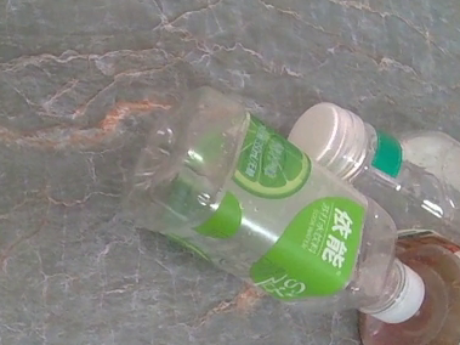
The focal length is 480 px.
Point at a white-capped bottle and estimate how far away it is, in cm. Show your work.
Pixel: (436, 186)
Endpoints: (403, 229), (439, 131)
Size in pixels = sqrt((439 - 403)^2 + (229 - 131)^2) = 104 px
Real size ≈ 5.7 cm
Distance = focal length * real size / size in pixels = 480 * 5.7 / 104 = 26.3 cm
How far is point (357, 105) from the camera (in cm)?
31.4
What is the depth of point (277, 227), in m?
0.194
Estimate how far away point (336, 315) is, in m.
0.275
